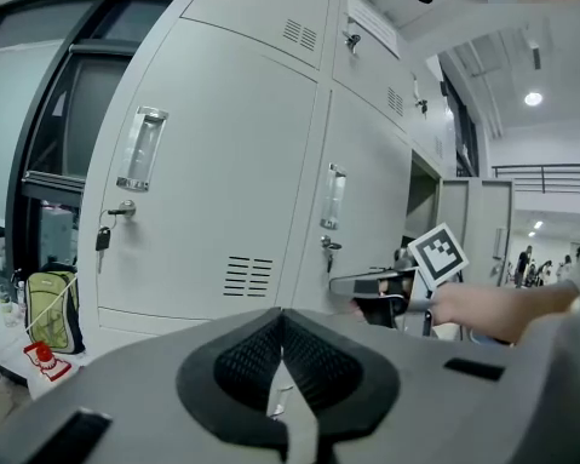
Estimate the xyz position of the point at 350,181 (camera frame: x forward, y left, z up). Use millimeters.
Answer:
(325, -114, 94)

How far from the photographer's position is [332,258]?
1.073 ft

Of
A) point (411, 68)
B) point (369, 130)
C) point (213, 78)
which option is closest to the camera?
point (213, 78)

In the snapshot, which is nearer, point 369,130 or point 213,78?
point 213,78

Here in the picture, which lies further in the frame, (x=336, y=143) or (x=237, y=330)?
(x=336, y=143)

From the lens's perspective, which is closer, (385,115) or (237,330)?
(237,330)

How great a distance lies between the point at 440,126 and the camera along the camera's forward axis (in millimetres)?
519

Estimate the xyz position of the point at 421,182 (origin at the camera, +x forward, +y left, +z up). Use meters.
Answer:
(0.629, -0.528, 0.189)

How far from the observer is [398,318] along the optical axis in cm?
24.1

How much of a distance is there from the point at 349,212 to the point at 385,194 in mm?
121

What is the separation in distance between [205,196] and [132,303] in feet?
0.581

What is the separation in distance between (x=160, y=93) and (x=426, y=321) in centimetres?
46.9

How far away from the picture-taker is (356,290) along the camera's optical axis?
0.251 m

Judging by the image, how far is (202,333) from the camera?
70 mm

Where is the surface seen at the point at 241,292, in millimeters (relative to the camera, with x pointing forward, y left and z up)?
(258, 70, -90)

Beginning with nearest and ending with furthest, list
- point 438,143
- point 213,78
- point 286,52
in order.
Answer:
point 213,78 → point 286,52 → point 438,143

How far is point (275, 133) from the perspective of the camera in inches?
9.74

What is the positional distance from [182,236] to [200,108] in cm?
17.2

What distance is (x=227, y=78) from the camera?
0.658ft

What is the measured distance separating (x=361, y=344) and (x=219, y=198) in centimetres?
22.0

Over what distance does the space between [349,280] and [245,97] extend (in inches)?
12.05

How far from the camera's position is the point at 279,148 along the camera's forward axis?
0.832 feet

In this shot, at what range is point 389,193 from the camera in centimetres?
38.4
